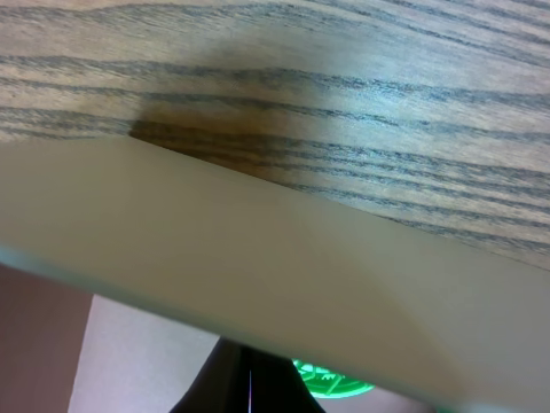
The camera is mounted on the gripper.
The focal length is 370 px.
Q: How far is the surface at (x=126, y=210) located from the surface at (x=177, y=169)? Tell me briefly.
A: Approximately 3.9 cm.
Q: How far is the surface at (x=86, y=127) located from the surface at (x=146, y=16)? Tell me briefly.
A: Approximately 4.2 cm.
Q: How far is the surface at (x=299, y=110) located from the surface at (x=421, y=62)? Tell me briefly.
A: Approximately 3.9 cm.
Q: Tell me the depth offset from the surface at (x=126, y=210) to the surface at (x=177, y=169). Tell me briefly.
A: About 3.8 cm further away.
Q: Guess how far the surface at (x=67, y=317) is from the lens. Tell me briefly.
A: Maybe 11.2 cm.
